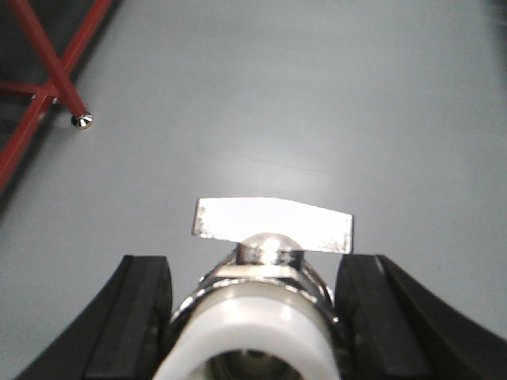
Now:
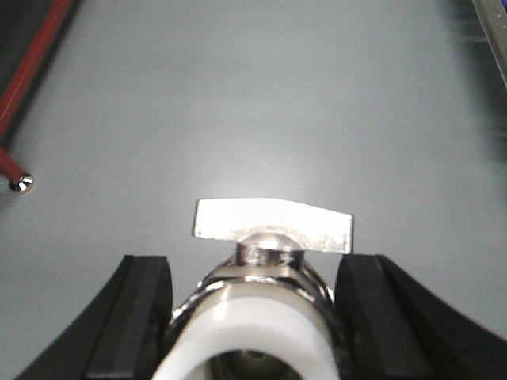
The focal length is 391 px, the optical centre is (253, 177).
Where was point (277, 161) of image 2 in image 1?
[302, 130]
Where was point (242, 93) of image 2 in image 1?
[270, 65]
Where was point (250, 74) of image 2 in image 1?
[280, 47]
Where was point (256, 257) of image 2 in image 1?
moved
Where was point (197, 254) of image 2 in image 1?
hidden
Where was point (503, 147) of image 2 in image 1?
out of view
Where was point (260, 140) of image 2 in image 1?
[286, 110]
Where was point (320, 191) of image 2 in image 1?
[342, 161]
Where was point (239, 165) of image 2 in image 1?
[265, 132]
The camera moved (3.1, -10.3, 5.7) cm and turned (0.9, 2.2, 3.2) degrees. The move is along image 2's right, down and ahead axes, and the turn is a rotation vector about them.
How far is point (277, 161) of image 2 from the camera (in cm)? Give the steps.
Match in image 1: (302, 130)
Lens distortion: small
Without the rotation = (302, 130) rotated by (-0.9, -2.2, -3.2) degrees = (284, 134)
Parallax in y = 134 − 161 = -27 px
Pixels from centre = 134 − 177 = -43 px
Depth = (focal length × move down − pixels from centre × move ahead) / parallax = (391 × (-10.3) − (-43) × 5.7) / (-27) = (-4027.3 − (-245.1)) / (-27) = -3782.2 / (-27) = 140.1 cm
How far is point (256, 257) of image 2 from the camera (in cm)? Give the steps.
Match in image 1: it moved, so can't triangulate
Depth ≈ 17.7 cm
